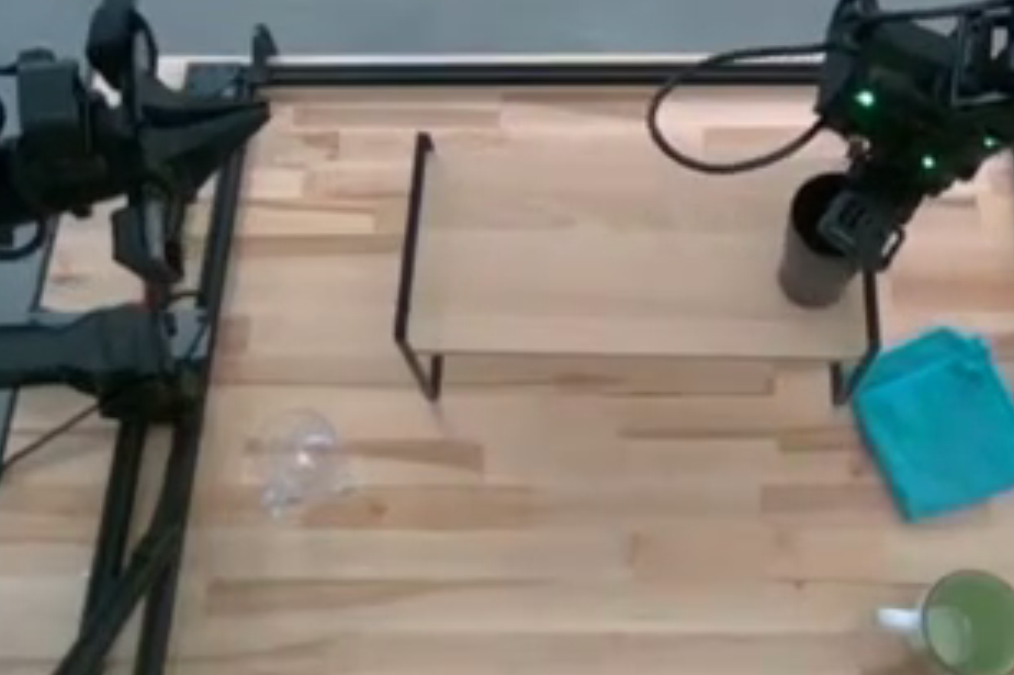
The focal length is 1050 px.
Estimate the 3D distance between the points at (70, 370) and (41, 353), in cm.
2.7
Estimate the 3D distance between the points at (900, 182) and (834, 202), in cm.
5.4
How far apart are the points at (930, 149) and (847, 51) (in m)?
0.098
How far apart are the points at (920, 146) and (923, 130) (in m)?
0.014
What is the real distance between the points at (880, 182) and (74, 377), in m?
0.681
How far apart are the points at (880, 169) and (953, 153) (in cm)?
7.3
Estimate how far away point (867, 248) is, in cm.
71.7
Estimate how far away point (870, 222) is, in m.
0.720
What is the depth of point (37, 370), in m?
0.870
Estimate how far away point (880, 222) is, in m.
0.721
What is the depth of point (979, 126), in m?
0.640
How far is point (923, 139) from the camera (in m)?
0.692
